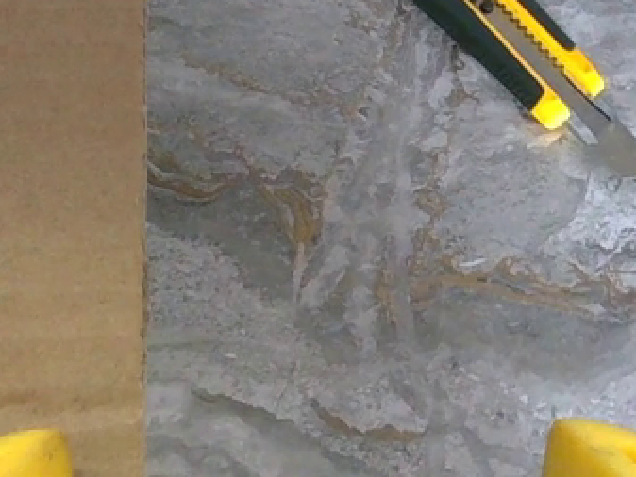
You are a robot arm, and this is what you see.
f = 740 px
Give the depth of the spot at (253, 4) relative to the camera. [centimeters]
30.2
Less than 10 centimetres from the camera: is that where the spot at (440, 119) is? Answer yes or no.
no
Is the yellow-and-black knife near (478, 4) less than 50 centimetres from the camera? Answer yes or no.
yes
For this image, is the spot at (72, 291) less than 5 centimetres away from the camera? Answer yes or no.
no
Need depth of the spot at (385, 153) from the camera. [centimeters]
28.6
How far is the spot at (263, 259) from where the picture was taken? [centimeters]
27.4
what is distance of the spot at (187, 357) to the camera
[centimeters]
26.4
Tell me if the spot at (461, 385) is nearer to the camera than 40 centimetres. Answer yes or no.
yes
